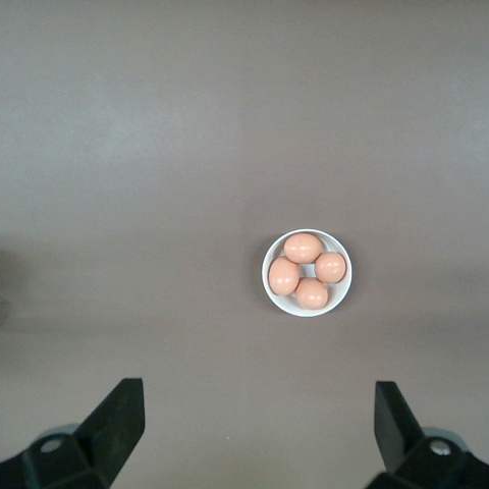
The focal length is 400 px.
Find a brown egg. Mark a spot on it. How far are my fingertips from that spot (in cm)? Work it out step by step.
Where the fingertips would meet: at (262, 389), depth ~ 16.4 cm
Brown egg: at (312, 294), depth ~ 52.3 cm
Forward = object depth - fingertip depth = 52.3 - 16.4 = 35.9 cm
Right of the fingertips ~ 4.2 cm
Down from the fingertips ~ 0.5 cm
Distance = sqrt(forward**2 + right**2 + down**2) = sqrt(35.9**2 + 4.2**2 + 0.5**2) = 36.1 cm
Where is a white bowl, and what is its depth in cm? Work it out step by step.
Pixel: (287, 303)
Edges: (262, 273), (351, 273)
Apparent size = 351 - 262 = 89 px
Real size ~ 12.1 cm
Depth = focal length * real size / apparent size = 400 * 12.1 / 89 = 54.4 cm
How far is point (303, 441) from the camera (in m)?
0.614
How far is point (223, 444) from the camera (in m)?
0.619
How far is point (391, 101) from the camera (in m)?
0.528
